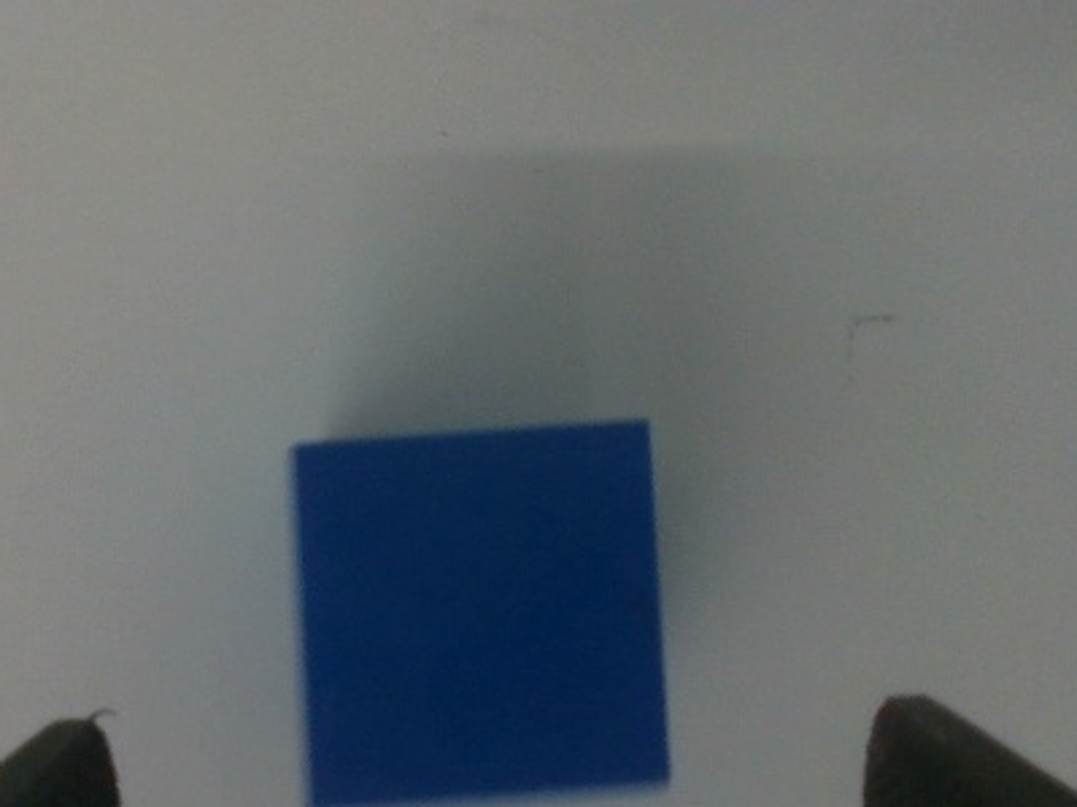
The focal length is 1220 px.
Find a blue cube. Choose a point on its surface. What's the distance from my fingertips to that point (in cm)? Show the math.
Where the fingertips would meet: at (490, 804), depth ~ 11.9 cm
Blue cube: at (479, 619), depth ~ 16.9 cm
Ahead = object depth - fingertip depth = 16.9 - 11.9 = 5.0 cm
Right of the fingertips ~ 0.0 cm
Down from the fingertips ~ -1.3 cm
Total distance = sqrt(ahead**2 + right**2 + down**2) = sqrt(5.0**2 + 0.0**2 + (-1.3)**2) = 5.2 cm
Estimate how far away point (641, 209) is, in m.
0.220
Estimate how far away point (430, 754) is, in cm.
16.8
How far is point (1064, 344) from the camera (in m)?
0.224
